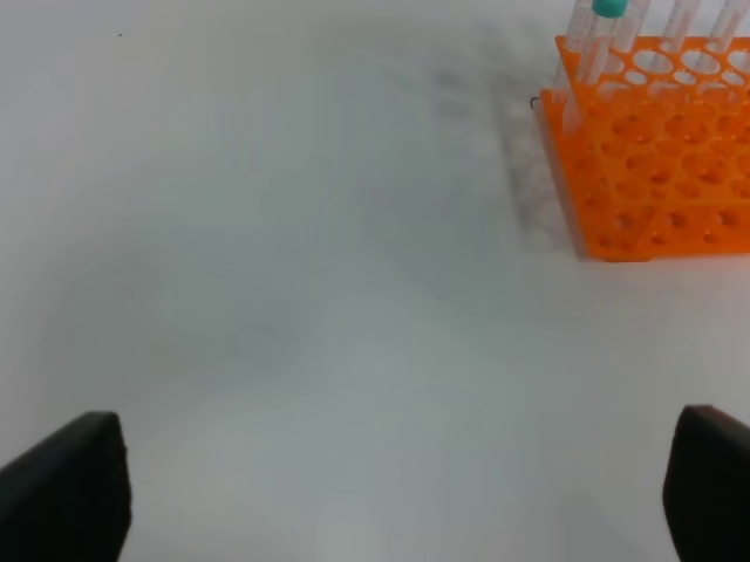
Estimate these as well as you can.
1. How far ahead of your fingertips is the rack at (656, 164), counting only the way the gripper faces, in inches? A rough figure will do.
7 inches.
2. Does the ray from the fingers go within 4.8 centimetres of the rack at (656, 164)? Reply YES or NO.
NO.
